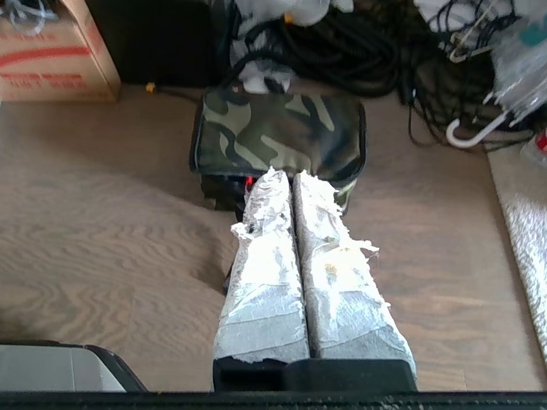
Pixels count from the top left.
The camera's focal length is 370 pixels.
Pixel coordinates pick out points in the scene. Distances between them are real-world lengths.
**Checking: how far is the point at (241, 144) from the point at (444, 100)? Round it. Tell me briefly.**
Straight line: 56 cm.

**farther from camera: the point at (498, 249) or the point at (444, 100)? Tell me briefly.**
Looks like the point at (444, 100).

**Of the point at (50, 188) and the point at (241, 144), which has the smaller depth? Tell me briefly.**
Pretty sure it's the point at (241, 144).

